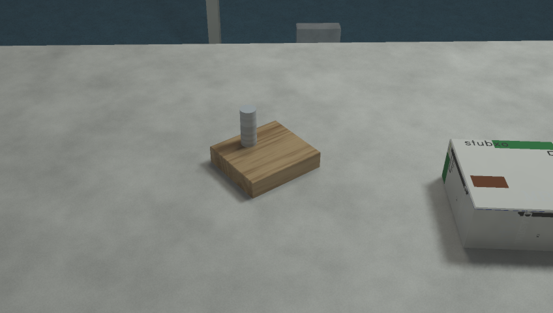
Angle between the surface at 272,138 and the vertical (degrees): 90
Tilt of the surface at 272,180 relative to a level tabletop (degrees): 90
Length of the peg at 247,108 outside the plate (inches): 1.2
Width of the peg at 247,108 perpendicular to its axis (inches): 0.5
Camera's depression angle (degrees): 36
